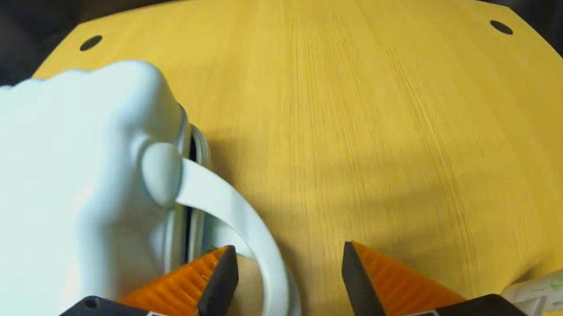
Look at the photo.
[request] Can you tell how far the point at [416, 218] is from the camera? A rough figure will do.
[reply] 23 centimetres.
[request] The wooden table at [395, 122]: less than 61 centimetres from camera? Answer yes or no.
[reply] Yes.
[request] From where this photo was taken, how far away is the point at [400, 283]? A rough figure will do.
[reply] 10 centimetres.
